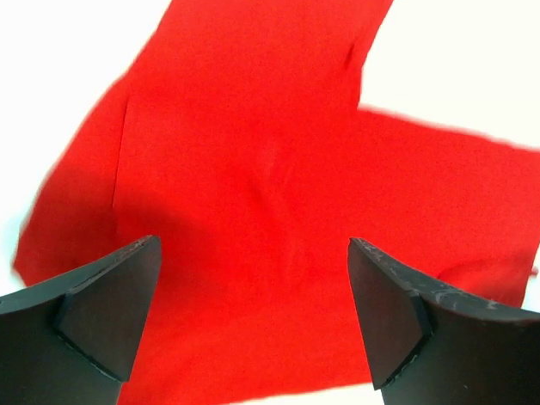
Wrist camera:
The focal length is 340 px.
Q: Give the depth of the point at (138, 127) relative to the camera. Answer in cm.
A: 25.8 cm
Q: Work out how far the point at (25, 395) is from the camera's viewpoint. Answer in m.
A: 0.071 m
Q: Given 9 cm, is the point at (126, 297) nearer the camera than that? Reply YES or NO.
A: NO
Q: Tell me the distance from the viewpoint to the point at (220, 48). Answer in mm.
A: 271 mm
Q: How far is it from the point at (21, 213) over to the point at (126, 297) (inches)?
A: 7.1 in
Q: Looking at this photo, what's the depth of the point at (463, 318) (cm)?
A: 6.3 cm
